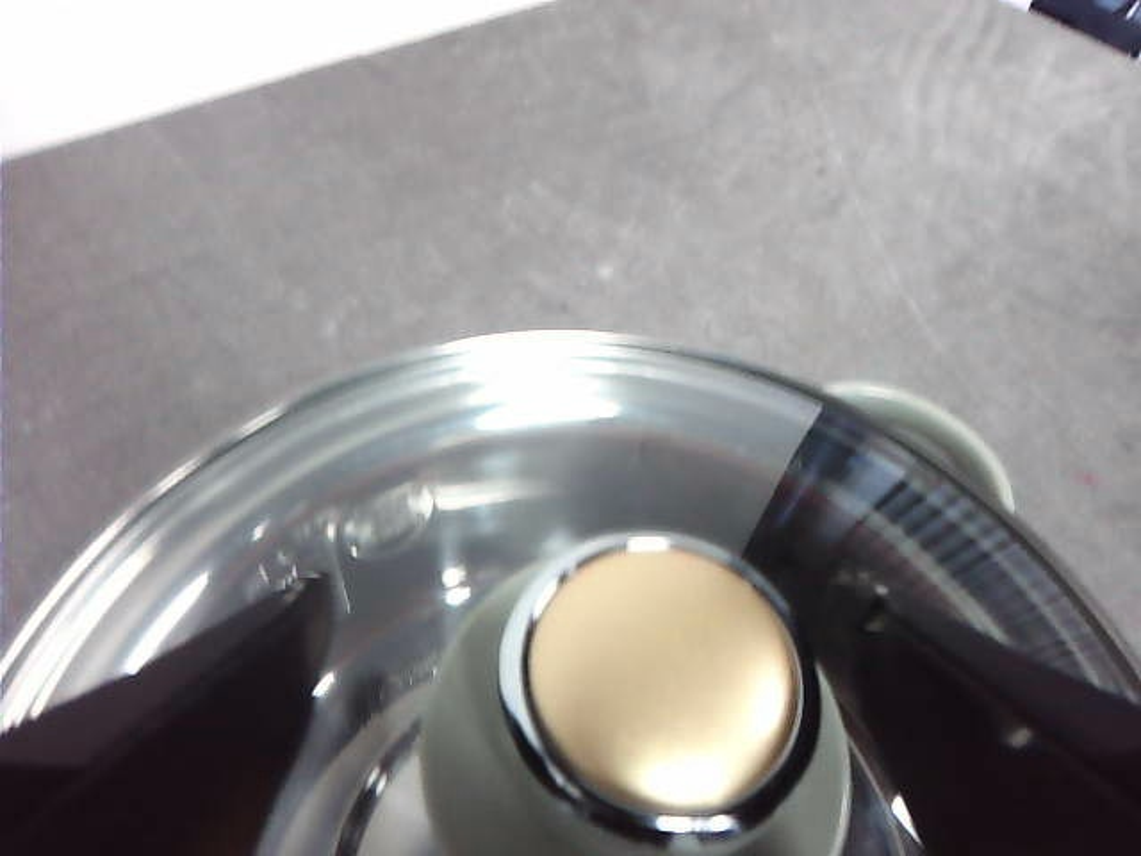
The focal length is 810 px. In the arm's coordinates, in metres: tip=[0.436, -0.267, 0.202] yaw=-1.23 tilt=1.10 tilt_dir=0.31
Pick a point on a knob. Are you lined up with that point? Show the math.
Knob: pixel (651, 685)
Where the gripper would land, going straight down: (583, 592)
Error right in the image ≈ 0.009 m
Error up in the image ≈ -0.019 m
Image right, in the arm's axes = (cos(yaw), sin(yaw)) = (cos(-1.23), sin(-1.23)) = (0.334, -0.942)
Image up, in the arm's axes = (-sin(yaw), cos(yaw)) = (0.942, 0.334)
Move = error right · image right + error up · image up = 0.009 · (0.334, -0.942) + (-0.019) · (0.942, 0.334) = (-0.015, -0.015) m
New position = tip + move = (0.436, -0.267) + (-0.015, -0.015) = (0.421, -0.282) m
Distance to move = √((-0.015)² + (-0.015)²) = 0.021 m
Lined up (within 0.02 m)? 0.021 ≥ 0.02, so no
